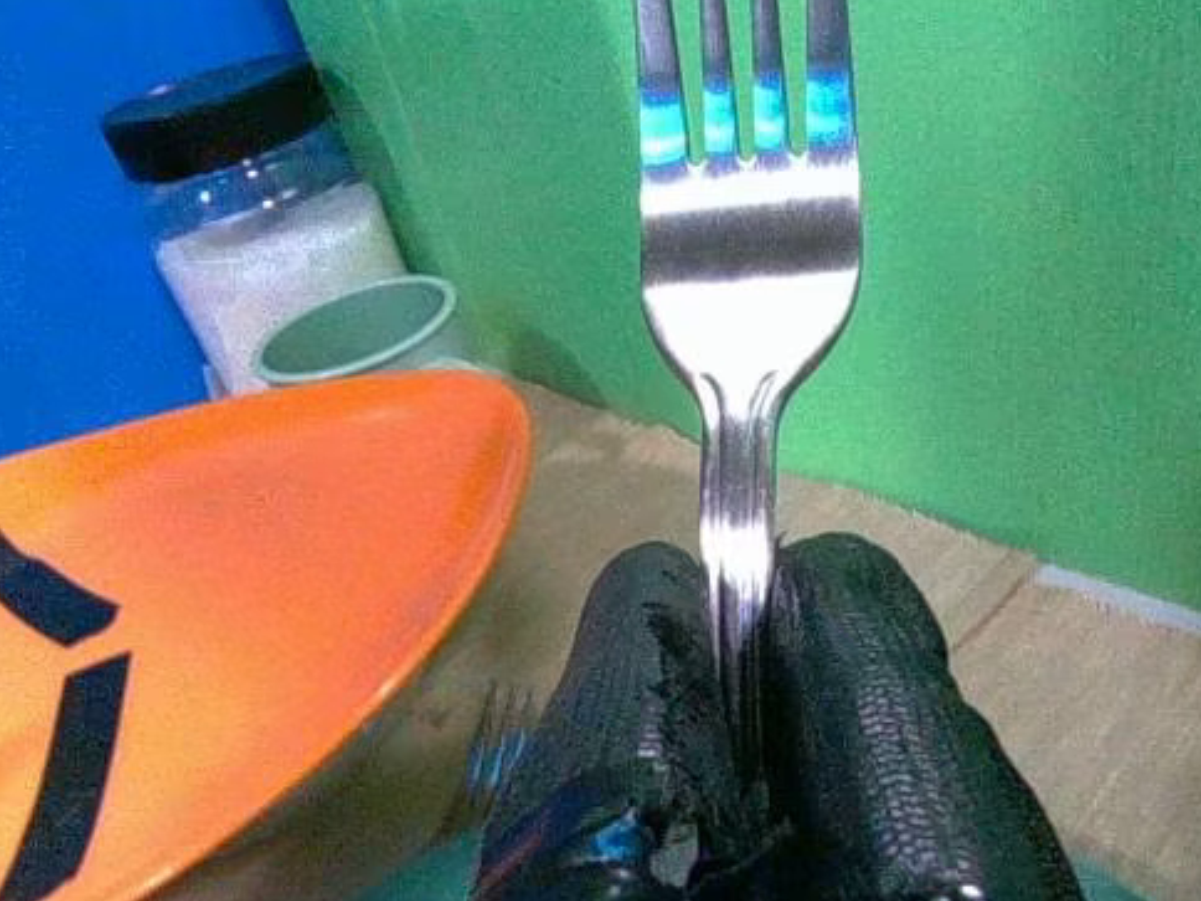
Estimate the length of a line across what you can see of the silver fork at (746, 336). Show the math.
Physical size ≈ 2.0 cm
Edges: (655, 339), (834, 335)
Size in pixels = √((834 - 655)² + (339 - 335)²) = 179 px
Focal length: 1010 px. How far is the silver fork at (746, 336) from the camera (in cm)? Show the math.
Depth = focal length × physical size / size in pixels = 1010 × 2.0 / 179 = 11.3 cm
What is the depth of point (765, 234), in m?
0.114
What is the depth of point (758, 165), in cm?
11.6
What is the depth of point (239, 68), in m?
0.451
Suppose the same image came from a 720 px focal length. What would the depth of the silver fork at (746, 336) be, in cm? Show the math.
Depth = focal length × physical size / size in pixels = 720 × 2.0 / 179 = 8.0 cm
